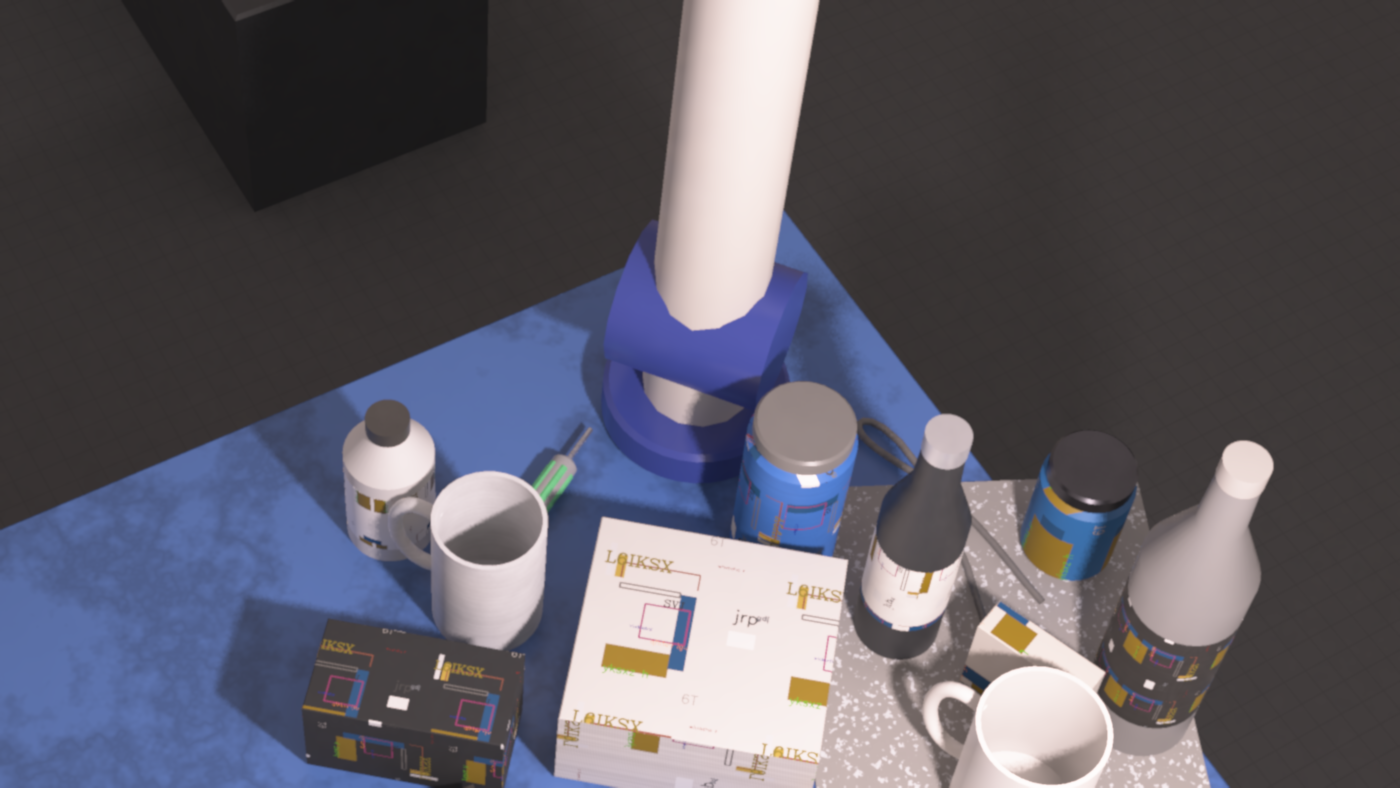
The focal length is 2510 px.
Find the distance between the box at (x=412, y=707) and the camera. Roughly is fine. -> Depth: 1.6 meters.
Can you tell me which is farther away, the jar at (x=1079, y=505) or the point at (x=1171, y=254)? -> I'd go with the point at (x=1171, y=254).
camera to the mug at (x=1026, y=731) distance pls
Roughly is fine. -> It's roughly 1.7 meters from the lens.
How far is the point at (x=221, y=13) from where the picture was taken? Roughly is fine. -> Around 2.6 meters.
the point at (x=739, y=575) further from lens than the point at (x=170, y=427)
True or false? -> false
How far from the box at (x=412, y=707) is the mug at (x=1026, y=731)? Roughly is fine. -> Around 0.4 meters, point to point.
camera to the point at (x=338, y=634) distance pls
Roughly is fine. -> 1.6 meters or so.
